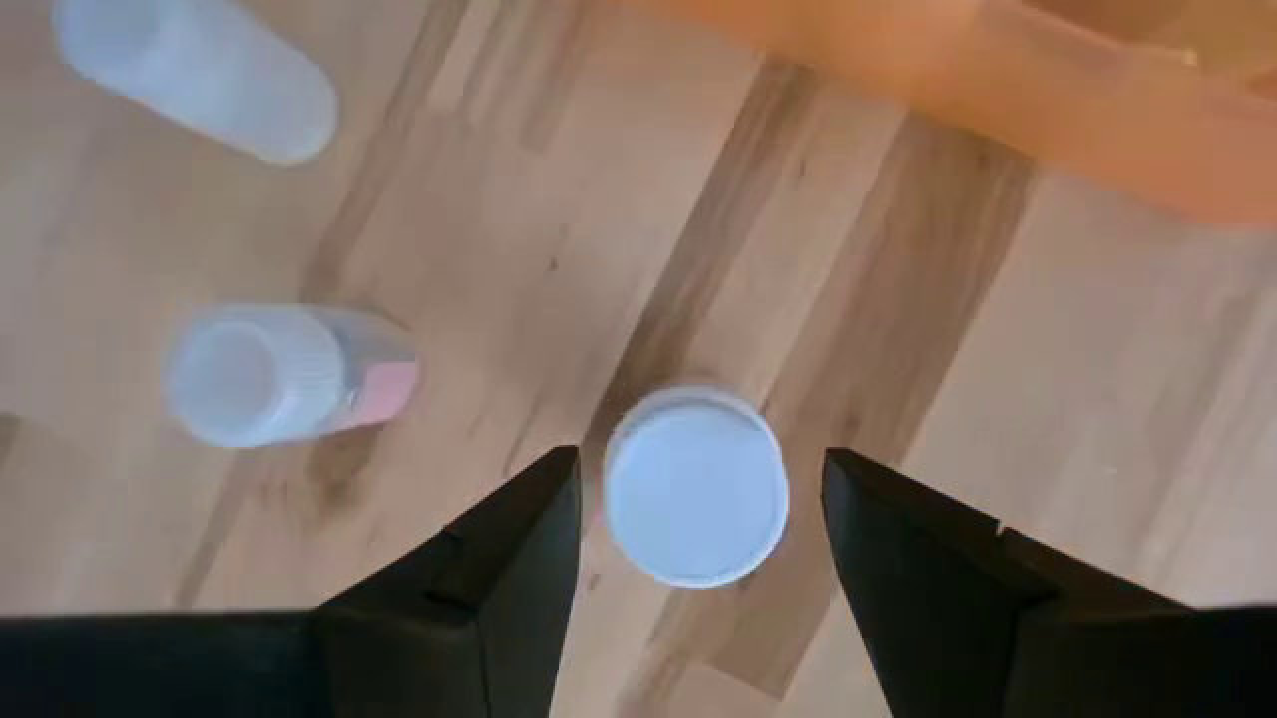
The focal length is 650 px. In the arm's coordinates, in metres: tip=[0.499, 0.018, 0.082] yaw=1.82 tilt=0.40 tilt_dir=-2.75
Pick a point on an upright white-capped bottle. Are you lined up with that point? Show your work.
Upright white-capped bottle: pixel (695, 485)
Going straight down, the gripper lands at: (707, 461)
Gap right in the picture ≈ -0.002 m
Gap up in the picture ≈ -0.005 m
Picture right, in the arm's axes = (cos(yaw), sin(yaw)) = (cos(1.82), sin(1.82)) = (-0.247, 0.969)
Picture up, in the arm's axes = (-sin(yaw), cos(yaw)) = (-0.969, -0.247)
Move = gap right * picture right + gap up * picture up = -0.002 * (-0.247, 0.969) + (-0.005) * (-0.969, -0.247) = (0.005, -0.001) m
New position = tip + move = (0.499, 0.018) + (0.005, -0.001) = (0.504, 0.017) m
Distance to move = sqrt(0.005^2 + (-0.001)^2) = 0.005 m
Lined up (within 0.02 m)? 0.005 < 0.02, so yes
